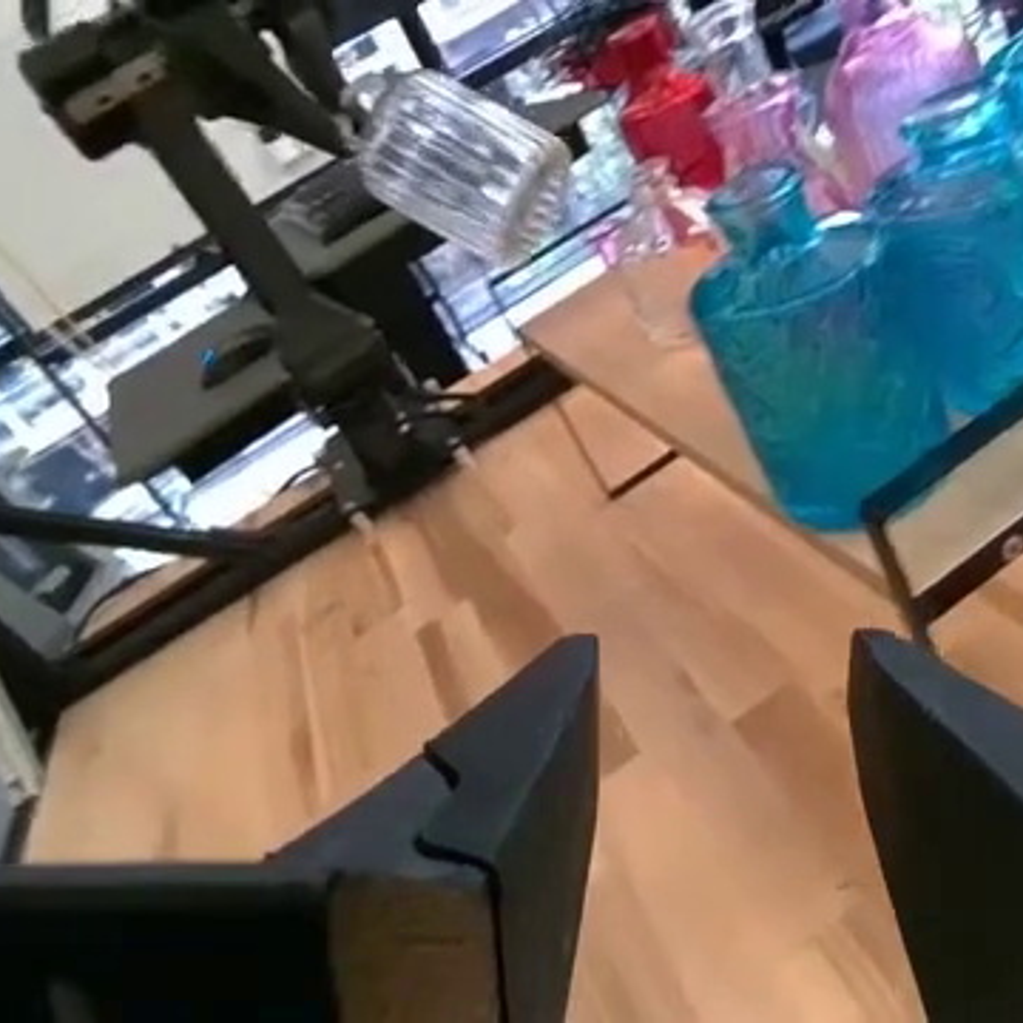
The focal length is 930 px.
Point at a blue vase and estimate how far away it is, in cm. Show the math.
Pixel: (822, 359)
Opposite edges: (724, 381), (893, 307)
Size in pixels = √((893 - 724)² + (381 - 307)²) = 184 px
Physical size ≈ 5.3 cm
Distance = focal length · physical size / size in pixels = 930 · 5.3 / 184 = 26.8 cm
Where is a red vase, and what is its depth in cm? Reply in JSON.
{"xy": [669, 95], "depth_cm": 51.5}
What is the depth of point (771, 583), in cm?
52.7
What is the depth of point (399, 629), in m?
0.66
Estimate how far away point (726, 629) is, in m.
0.51
